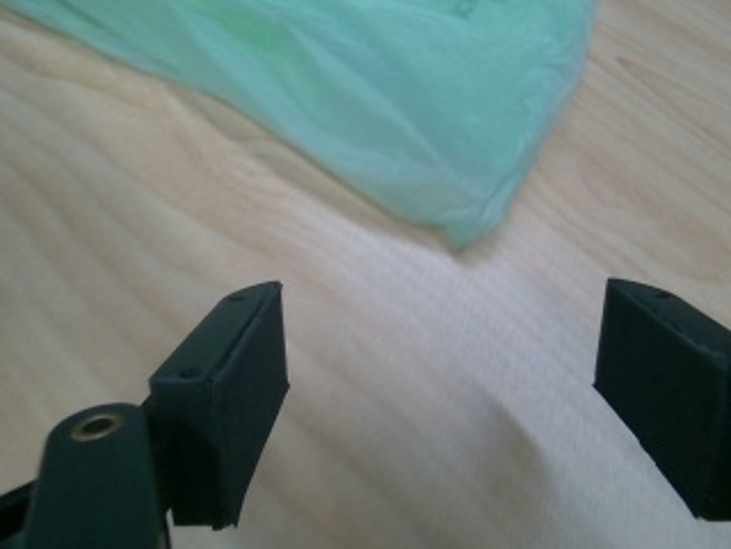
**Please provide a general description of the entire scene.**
A thin, translucent green item resembling a plastic bag lies on a pale surface with a wood-grain appearance, extending beyond the top of the view. Two dark gripper fingers enter from the lower left and the right, with an open gap between them. Nothing is held between the fingers.

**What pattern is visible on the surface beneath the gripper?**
A light wood-grain pattern.

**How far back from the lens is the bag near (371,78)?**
about 18.7 cm

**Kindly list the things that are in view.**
Green plastic material, wood-grain surface, dark gripper fingers.

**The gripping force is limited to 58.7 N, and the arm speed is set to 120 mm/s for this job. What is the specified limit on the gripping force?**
58.7 N.

